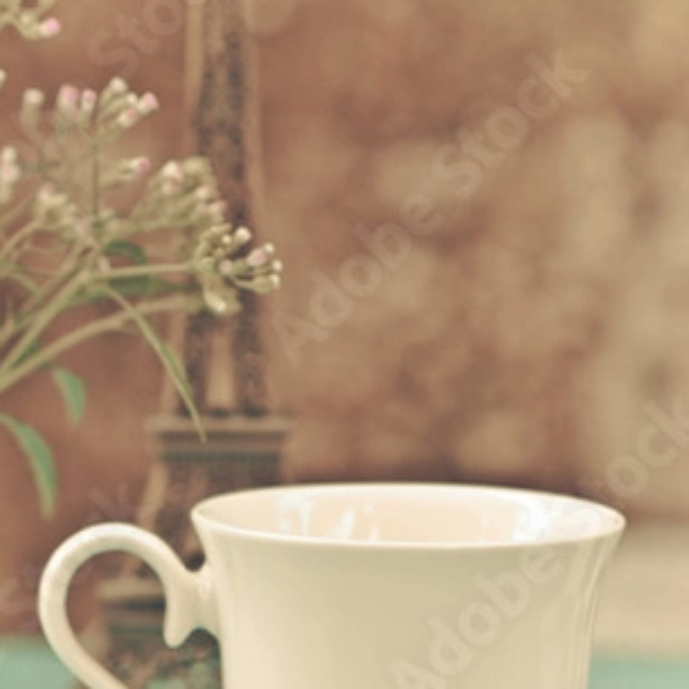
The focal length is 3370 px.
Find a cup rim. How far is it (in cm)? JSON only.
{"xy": [462, 489], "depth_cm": 70.1}
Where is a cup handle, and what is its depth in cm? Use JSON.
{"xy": [176, 629], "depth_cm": 67.3}
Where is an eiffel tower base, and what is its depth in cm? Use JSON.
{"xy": [138, 627], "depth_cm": 79.9}
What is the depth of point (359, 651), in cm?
63.9
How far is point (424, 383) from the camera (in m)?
0.928
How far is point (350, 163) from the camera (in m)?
0.925
